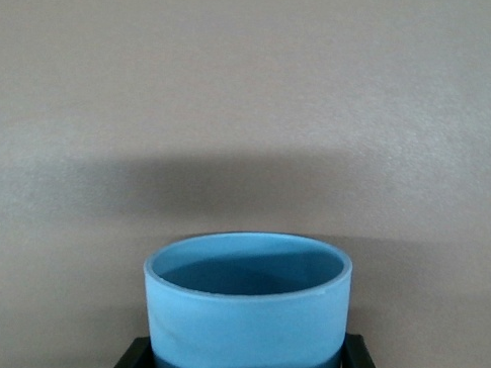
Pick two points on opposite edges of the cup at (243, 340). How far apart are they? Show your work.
Actual size ≈ 6.9 cm
Edges: (151, 340), (342, 340)
Apparent size = 342 − 151 = 191 px
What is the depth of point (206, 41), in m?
0.176
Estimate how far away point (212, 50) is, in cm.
17.6
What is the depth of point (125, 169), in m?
0.186
